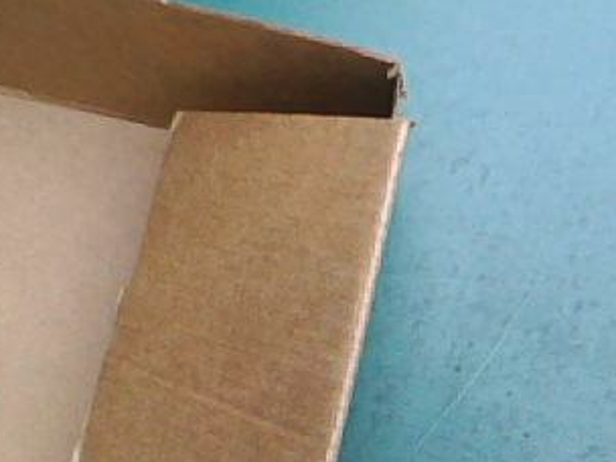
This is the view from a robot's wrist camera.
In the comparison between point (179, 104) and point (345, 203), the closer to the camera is point (345, 203).
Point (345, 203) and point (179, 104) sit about 0.111 m from each other.
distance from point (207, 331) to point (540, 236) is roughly 0.135 m
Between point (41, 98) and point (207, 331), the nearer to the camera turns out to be point (207, 331).
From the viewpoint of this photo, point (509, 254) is 0.363 m away.
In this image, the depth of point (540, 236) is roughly 0.363 m.
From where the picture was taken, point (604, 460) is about 0.352 m away.
